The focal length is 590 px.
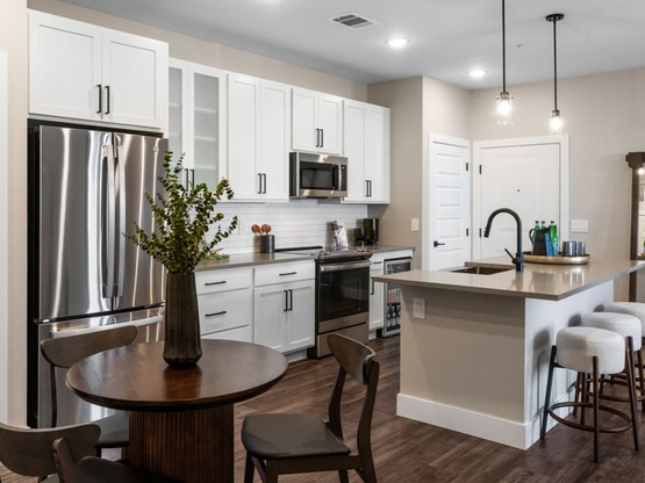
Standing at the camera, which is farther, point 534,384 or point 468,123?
point 468,123

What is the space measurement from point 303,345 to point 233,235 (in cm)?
117

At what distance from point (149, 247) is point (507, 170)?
5650 mm

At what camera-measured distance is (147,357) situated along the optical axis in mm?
2214

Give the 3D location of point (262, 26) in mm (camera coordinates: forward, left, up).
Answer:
(4635, 479, 1707)

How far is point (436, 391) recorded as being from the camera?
3.63 metres

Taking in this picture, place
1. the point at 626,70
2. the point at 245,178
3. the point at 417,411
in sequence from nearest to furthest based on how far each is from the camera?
1. the point at 417,411
2. the point at 245,178
3. the point at 626,70

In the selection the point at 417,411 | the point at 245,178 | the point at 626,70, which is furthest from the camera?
the point at 626,70

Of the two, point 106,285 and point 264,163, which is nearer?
point 106,285

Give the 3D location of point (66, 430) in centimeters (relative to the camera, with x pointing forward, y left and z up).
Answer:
(152, 67, -49)

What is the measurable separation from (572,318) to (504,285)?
3.39 feet

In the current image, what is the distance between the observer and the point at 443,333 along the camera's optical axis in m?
3.56

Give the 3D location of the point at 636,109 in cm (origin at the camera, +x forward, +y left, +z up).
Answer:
(600, -319, 134)

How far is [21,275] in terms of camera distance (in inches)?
124

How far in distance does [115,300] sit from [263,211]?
87.3 inches

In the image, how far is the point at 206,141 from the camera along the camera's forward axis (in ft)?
15.3

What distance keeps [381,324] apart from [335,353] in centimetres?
360

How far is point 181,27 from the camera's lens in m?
4.63

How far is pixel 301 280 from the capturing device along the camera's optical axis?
5.00m

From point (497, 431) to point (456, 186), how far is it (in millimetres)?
3909

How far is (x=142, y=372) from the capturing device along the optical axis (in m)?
1.99

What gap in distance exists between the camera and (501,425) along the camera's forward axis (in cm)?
334

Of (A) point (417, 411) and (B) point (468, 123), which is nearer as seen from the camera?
(A) point (417, 411)
